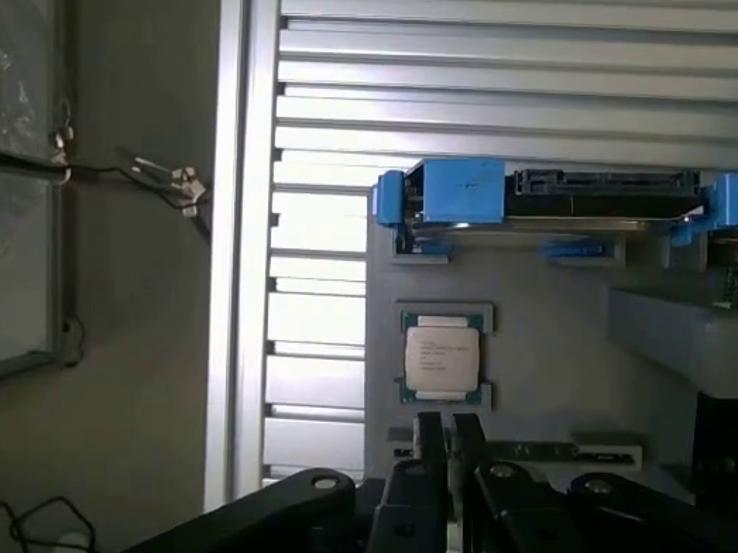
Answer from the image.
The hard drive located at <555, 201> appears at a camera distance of seven inches.
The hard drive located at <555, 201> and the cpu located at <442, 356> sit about six inches from each other.
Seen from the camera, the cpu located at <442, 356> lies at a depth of thirteen inches.
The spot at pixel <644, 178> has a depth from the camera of seven inches.
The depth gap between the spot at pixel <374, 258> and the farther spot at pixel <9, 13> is twenty-nine inches.
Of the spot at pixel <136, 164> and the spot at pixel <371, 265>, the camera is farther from the spot at pixel <136, 164>.
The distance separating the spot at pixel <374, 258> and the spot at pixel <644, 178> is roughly seven inches.
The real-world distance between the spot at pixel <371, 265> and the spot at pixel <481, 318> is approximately three inches.
